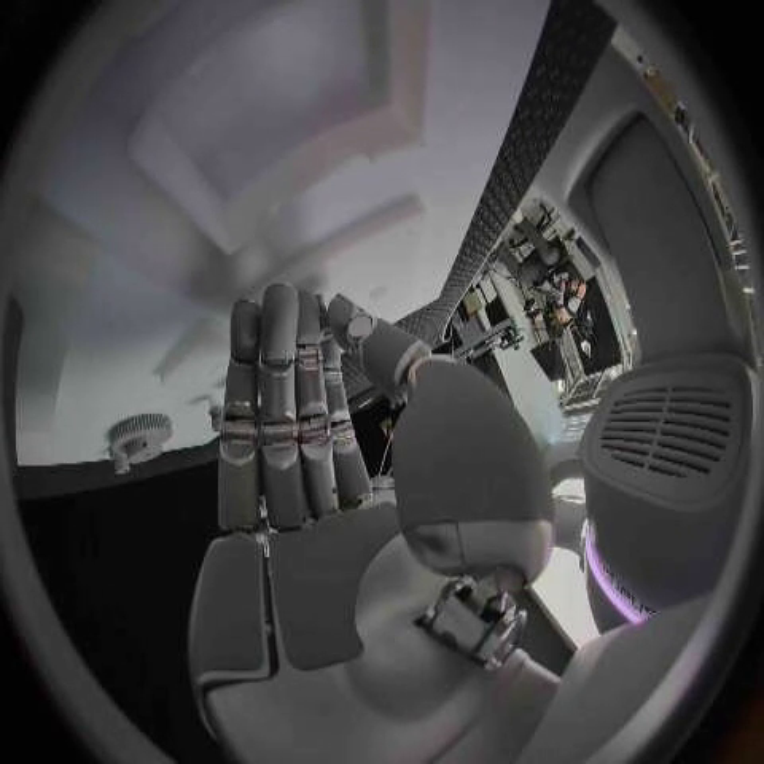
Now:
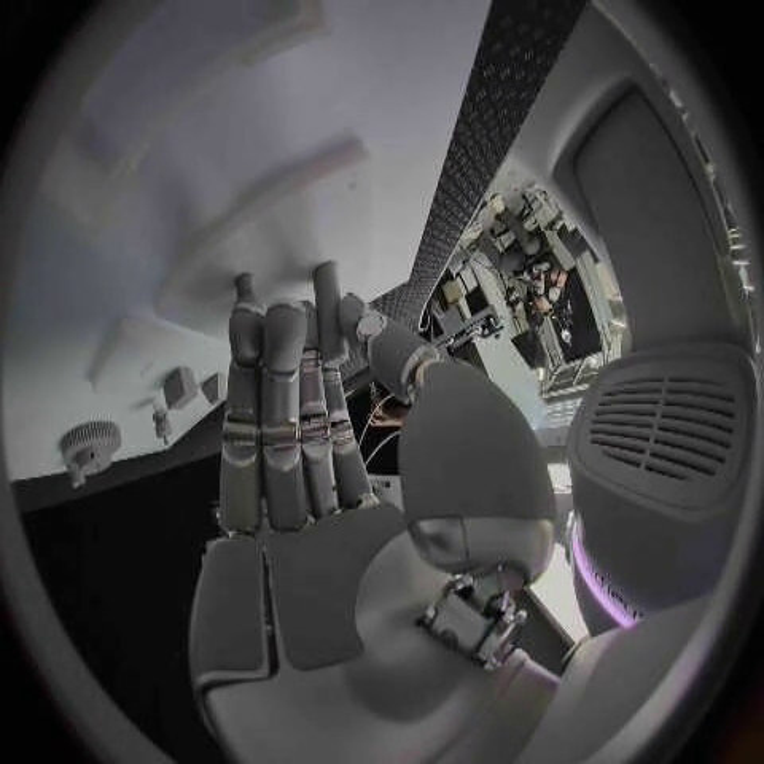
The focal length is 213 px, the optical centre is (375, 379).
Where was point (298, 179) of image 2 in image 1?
[366, 226]
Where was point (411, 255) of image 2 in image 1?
[441, 278]
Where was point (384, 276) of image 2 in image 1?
[417, 296]
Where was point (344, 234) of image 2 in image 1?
[392, 265]
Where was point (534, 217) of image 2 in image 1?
[552, 227]
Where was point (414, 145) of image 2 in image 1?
[451, 197]
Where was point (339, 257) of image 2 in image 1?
[385, 282]
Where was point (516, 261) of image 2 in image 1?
[535, 272]
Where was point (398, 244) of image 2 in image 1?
[431, 270]
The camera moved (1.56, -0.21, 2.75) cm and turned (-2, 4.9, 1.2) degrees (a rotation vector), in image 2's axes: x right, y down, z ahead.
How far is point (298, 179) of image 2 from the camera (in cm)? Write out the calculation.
Match in image 1: (366, 226)
Lens distortion: too large to triangulate
Depth: about 6.6 cm
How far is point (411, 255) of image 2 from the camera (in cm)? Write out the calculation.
Match in image 1: (441, 278)
Lens distortion: too large to triangulate
Depth: about 18.0 cm
